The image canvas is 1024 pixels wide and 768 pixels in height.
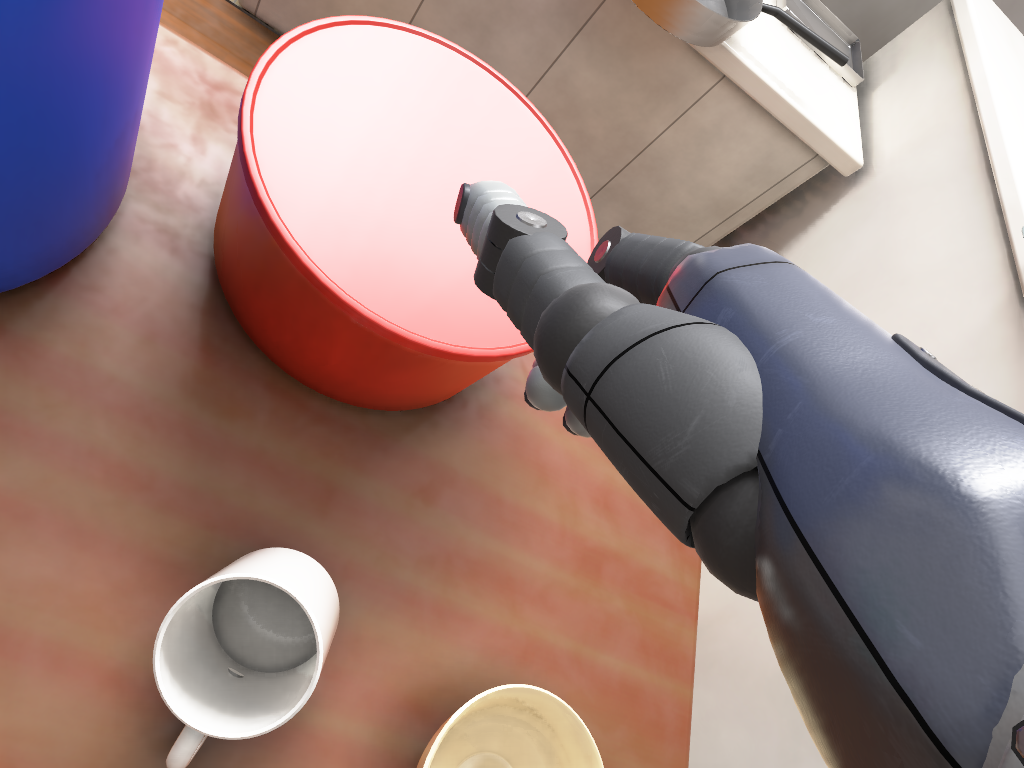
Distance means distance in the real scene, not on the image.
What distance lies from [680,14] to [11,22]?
47.91 inches

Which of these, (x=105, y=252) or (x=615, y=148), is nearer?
(x=105, y=252)

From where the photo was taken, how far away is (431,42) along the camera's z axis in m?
0.516

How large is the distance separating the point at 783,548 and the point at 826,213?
5.766ft

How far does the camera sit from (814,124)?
4.938 ft

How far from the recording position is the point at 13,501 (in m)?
0.383

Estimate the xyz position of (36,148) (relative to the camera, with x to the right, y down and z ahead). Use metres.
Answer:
(-0.221, -0.110, 0.324)

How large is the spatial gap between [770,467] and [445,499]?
0.453m

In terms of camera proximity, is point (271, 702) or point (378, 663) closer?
point (271, 702)

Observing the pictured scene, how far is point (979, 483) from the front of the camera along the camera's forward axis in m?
0.071

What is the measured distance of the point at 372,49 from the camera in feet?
1.574

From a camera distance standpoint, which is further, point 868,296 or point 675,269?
point 868,296

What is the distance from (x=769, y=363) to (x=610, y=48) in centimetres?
157.1

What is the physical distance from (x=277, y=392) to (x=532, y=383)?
34.3 cm

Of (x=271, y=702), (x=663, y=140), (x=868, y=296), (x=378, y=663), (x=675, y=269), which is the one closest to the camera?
(x=675, y=269)

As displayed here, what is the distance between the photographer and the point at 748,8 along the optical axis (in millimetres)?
1400

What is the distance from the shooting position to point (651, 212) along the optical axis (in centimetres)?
183.6

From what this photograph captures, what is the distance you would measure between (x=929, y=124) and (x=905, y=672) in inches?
68.90

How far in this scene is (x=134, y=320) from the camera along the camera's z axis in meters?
0.453

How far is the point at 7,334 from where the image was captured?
0.411 meters

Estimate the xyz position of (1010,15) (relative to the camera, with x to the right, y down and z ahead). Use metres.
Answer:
(1.410, -1.042, 1.969)

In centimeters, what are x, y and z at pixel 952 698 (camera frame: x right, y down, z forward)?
(4.0, 2.9, 6.3)

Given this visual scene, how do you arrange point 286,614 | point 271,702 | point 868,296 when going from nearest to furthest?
1. point 271,702
2. point 286,614
3. point 868,296
